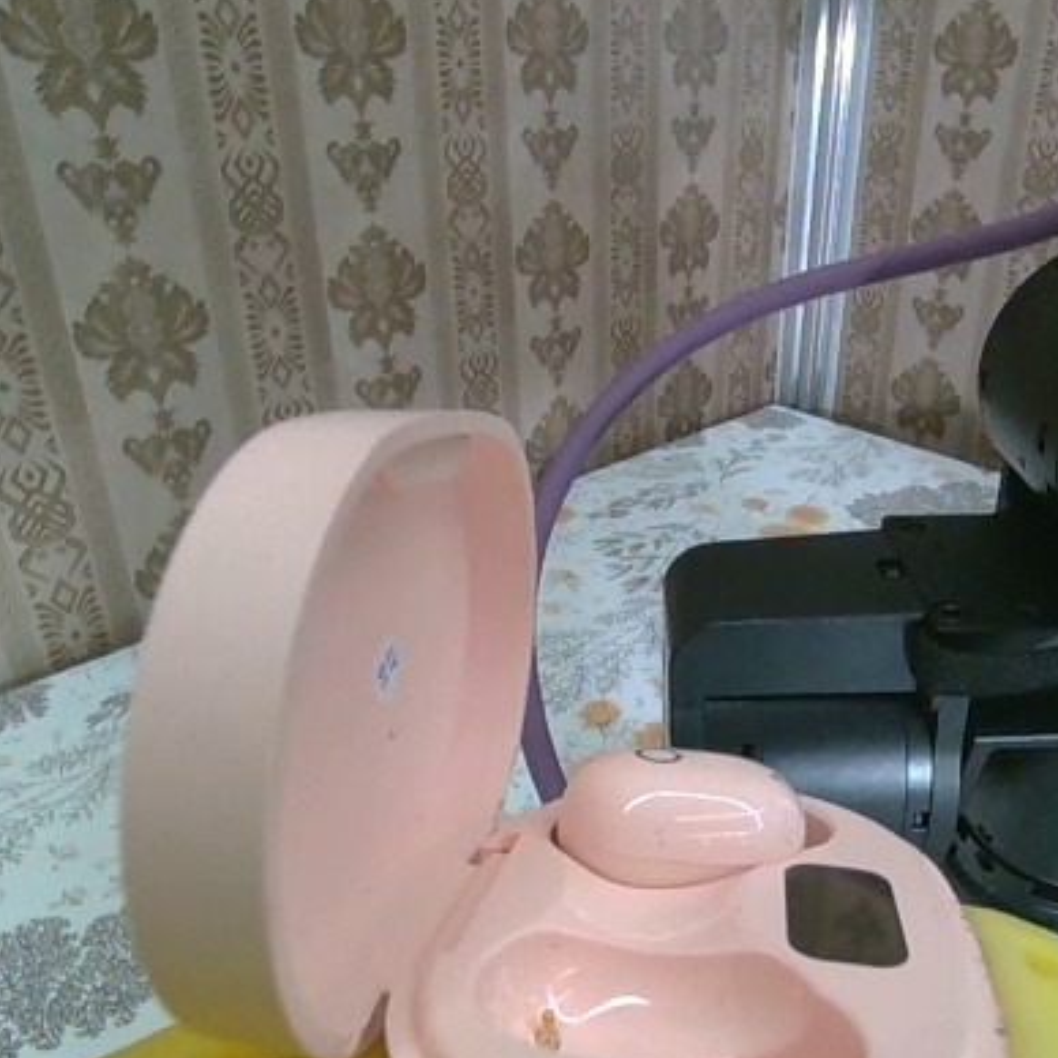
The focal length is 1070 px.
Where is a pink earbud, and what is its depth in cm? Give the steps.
Position in the image: (650, 816)
Edge pixels: (560, 819), (803, 819)
Size in the image = 803 - 560 = 243 px
True size ≈ 2.0 cm
Distance = focal length × true size / size in the image = 1070 × 2.0 / 243 = 8.8 cm
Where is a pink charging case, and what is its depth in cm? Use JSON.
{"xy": [751, 1053], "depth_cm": 6.6}
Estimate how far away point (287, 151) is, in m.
0.56
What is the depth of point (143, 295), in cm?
53.5
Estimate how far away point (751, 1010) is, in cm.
6.9
